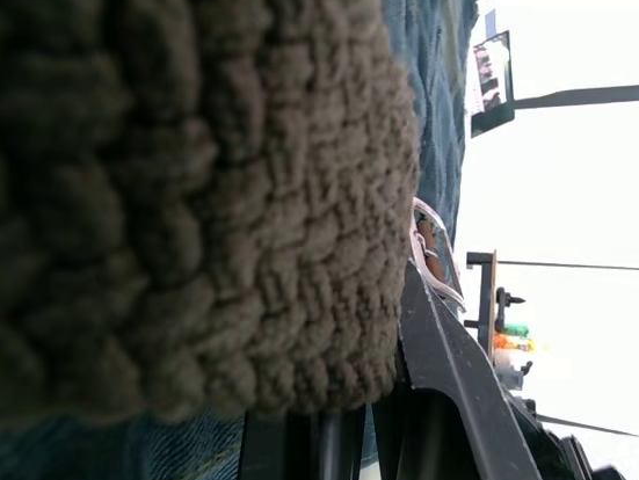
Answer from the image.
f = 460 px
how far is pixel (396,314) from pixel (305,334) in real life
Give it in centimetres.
approx. 1.5 cm

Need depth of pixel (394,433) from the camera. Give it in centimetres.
approx. 6.4 cm

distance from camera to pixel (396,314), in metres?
approx. 0.066 m

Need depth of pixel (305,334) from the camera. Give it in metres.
approx. 0.057 m

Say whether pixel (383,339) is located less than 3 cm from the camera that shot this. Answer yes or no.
no

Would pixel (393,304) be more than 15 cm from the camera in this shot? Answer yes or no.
no

